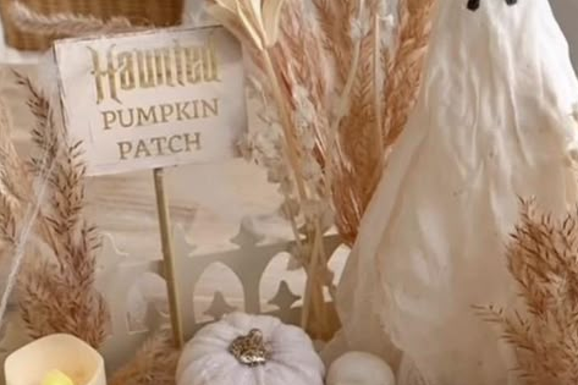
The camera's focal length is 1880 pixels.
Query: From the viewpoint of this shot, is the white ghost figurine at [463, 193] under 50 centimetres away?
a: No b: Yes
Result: a
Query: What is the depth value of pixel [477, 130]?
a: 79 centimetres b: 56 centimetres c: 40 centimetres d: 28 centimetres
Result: a
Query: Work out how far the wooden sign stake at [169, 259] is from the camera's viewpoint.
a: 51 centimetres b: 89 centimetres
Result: b
